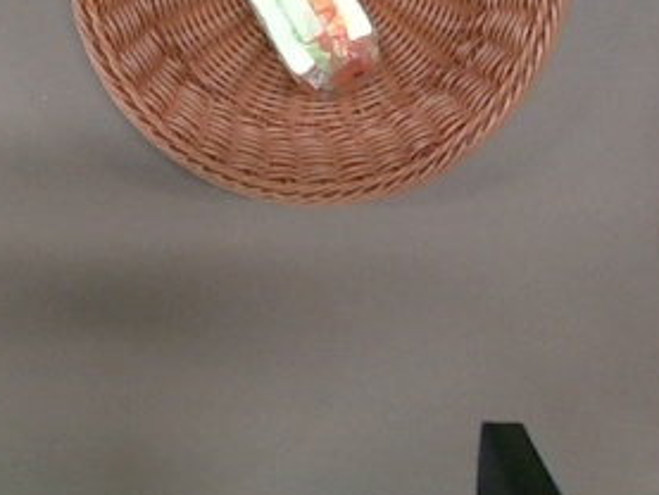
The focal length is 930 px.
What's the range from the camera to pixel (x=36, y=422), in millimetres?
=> 669 millimetres
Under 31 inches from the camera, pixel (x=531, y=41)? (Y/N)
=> Y
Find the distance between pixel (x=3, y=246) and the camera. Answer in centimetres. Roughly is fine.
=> 62 centimetres
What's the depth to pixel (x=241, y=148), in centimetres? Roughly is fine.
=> 58 centimetres
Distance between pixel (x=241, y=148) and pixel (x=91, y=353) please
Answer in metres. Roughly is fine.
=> 0.19 metres
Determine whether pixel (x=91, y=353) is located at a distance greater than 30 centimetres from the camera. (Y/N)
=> Y
